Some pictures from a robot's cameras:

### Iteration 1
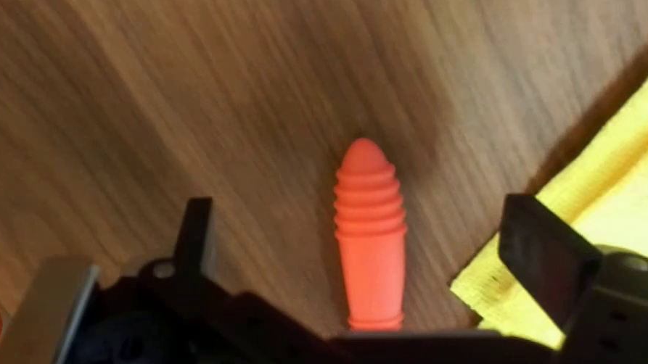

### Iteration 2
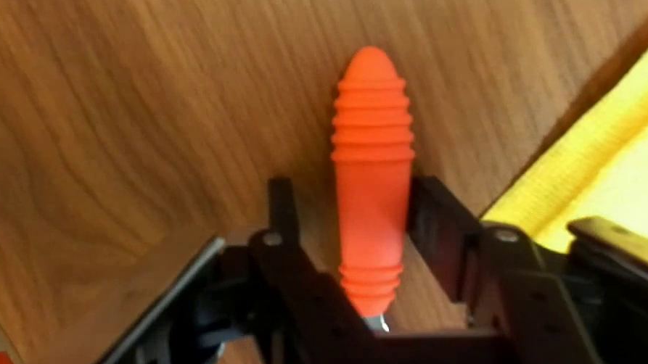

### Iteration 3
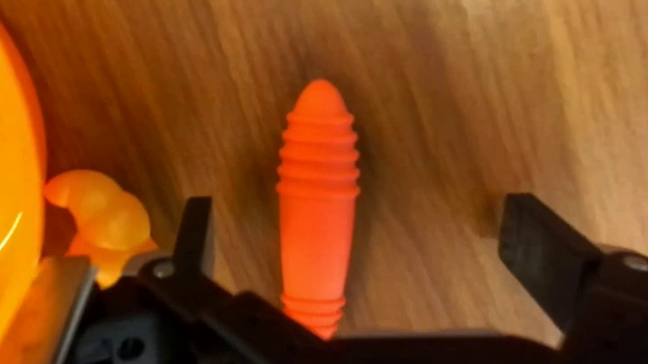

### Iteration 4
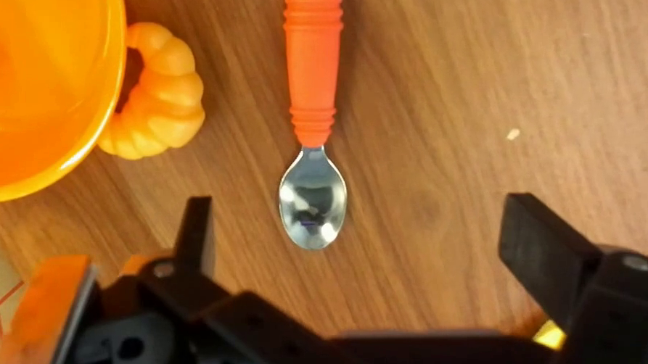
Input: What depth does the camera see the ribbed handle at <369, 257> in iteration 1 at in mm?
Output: Looks like 186 mm.
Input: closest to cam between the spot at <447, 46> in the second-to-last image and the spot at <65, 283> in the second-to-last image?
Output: The spot at <65, 283> in the second-to-last image sits closer.
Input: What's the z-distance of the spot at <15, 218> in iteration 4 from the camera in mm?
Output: 277 mm from the camera.
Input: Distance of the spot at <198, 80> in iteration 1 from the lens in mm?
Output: 171 mm or so.
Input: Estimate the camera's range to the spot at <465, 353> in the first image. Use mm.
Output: About 94 mm.
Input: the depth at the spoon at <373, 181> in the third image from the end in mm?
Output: It's 160 mm away.
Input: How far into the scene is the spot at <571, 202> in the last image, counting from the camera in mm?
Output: The camera is 263 mm from the spot at <571, 202> in the last image.
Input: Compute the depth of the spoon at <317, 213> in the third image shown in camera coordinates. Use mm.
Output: Close to 155 mm.
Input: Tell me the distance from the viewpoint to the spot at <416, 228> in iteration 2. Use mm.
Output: 168 mm or so.
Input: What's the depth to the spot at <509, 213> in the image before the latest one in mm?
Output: It's 162 mm away.
